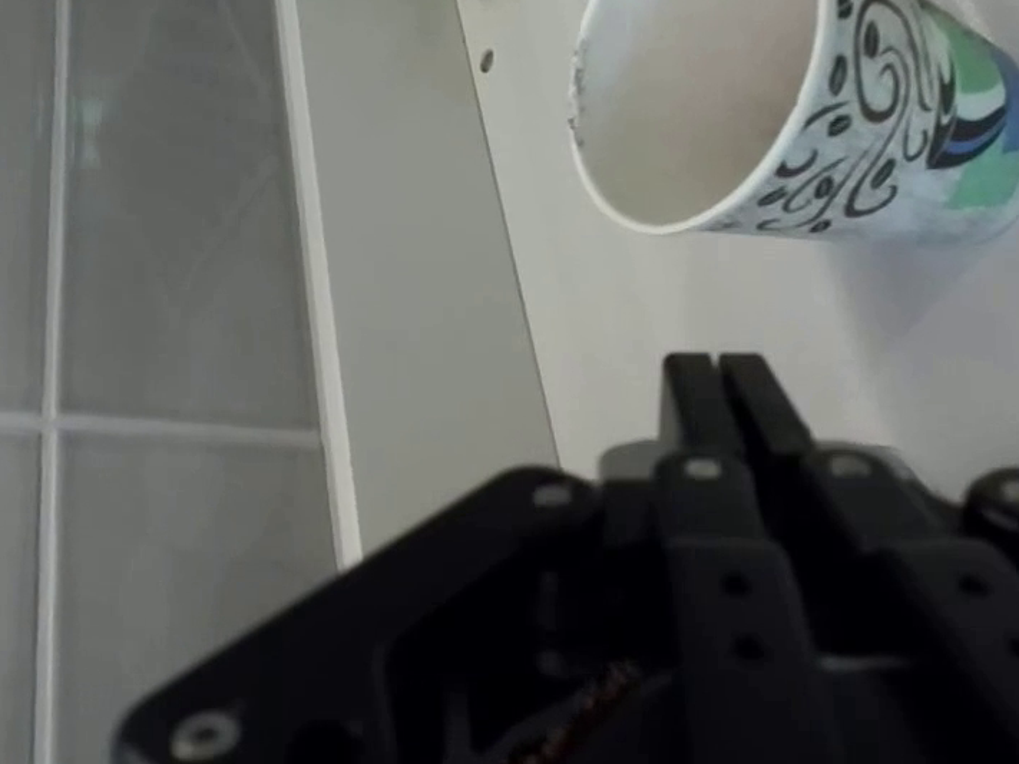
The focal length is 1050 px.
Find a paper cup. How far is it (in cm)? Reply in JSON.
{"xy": [833, 148], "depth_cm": 23.3}
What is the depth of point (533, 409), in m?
0.45
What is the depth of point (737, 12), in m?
0.28
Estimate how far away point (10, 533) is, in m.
0.33
